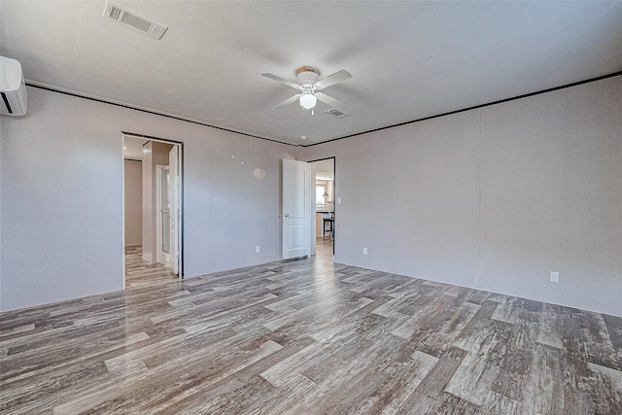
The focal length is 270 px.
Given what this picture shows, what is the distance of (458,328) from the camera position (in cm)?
275

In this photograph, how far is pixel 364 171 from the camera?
534 centimetres

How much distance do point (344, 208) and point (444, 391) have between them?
407 centimetres

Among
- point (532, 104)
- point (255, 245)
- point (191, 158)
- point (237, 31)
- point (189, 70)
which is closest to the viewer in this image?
point (237, 31)

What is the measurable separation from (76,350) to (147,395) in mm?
1091

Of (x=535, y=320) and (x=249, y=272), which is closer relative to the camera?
(x=535, y=320)

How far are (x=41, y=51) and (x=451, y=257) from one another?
5.50 meters

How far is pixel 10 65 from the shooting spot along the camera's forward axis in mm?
2383

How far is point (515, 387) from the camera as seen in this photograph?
1873mm

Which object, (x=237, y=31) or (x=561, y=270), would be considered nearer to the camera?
(x=237, y=31)

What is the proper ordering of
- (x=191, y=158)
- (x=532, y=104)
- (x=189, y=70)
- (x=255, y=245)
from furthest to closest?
(x=255, y=245)
(x=191, y=158)
(x=532, y=104)
(x=189, y=70)

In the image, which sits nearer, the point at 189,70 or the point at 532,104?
the point at 189,70

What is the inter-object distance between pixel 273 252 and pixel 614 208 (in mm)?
5185

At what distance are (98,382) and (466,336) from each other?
305cm

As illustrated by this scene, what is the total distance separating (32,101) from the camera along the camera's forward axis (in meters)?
3.21

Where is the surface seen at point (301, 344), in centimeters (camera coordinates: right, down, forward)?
(-8, 123, 243)

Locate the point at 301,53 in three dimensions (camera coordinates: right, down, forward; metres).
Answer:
(-0.09, -1.44, 2.54)

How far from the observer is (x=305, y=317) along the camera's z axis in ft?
9.84

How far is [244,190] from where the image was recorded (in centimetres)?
538

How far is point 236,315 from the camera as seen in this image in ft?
9.98

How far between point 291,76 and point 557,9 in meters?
2.25

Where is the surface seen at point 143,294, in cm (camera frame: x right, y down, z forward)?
(-229, 120, 370)

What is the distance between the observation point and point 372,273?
4.91 meters
